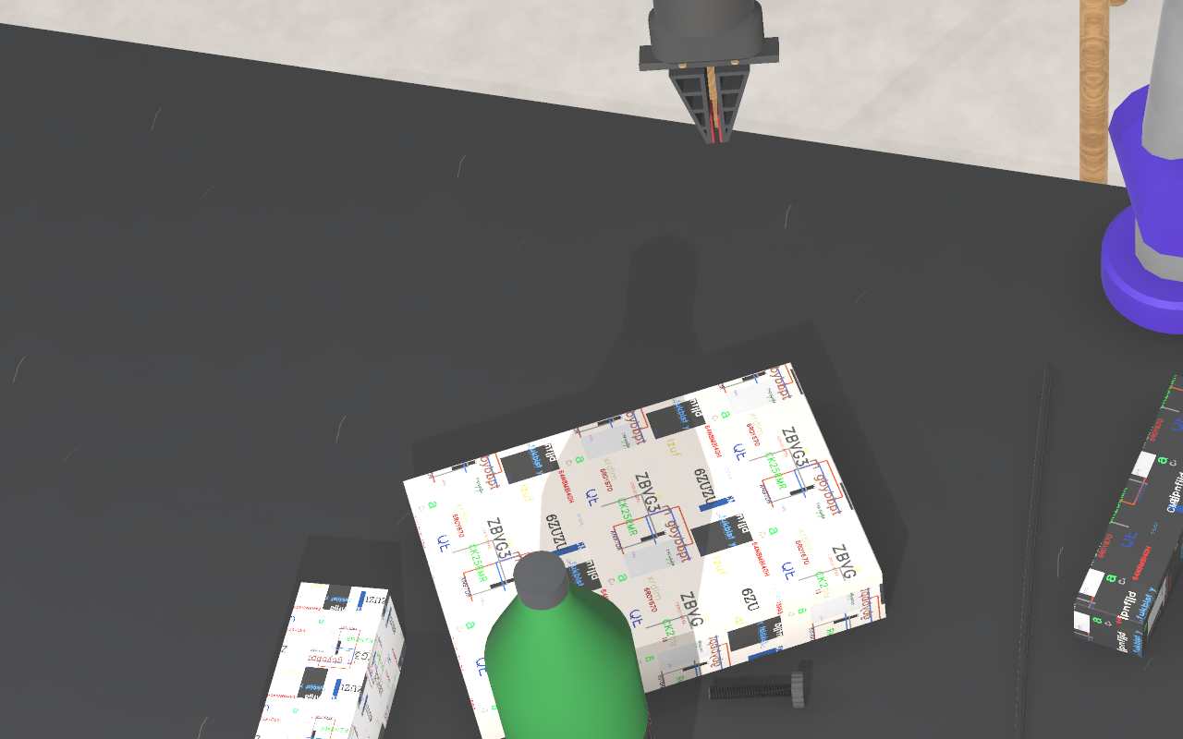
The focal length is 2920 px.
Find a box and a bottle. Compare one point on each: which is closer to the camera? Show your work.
Box: at (661, 531), depth ≈ 196.6 cm
Bottle: at (564, 660), depth ≈ 166.4 cm
Compare the depths: 166.4 < 196.6
Closer: bottle
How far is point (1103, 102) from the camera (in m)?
2.806
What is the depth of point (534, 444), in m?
2.027
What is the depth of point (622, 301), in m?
2.172
